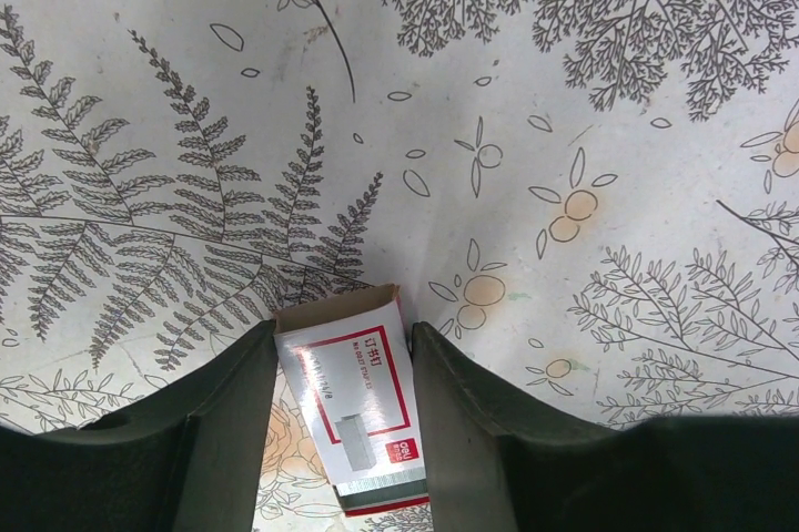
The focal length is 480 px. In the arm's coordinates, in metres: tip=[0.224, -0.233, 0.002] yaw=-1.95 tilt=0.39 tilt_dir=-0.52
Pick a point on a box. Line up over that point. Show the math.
Box: pixel (339, 333)
Where the gripper would land: (346, 331)
Gap right in the image ≈ -0.003 m
Gap up in the image ≈ 0.007 m
Image right, in the arm's axes = (cos(yaw), sin(yaw)) = (cos(-1.95), sin(-1.95)) = (-0.370, -0.929)
Image up, in the arm's axes = (-sin(yaw), cos(yaw)) = (0.929, -0.370)
Move = gap right × image right + gap up × image up = -0.003 × (-0.370, -0.929) + 0.007 × (0.929, -0.370) = (0.008, 0.000) m
Target = tip + move = (0.224, -0.233) + (0.008, 0.000) = (0.232, -0.233) m
Length of the move = √(0.008² + 0.000²) = 0.008 m
Lined up to begin with (within 0.02 m)? 0.008 < 0.02, so yes
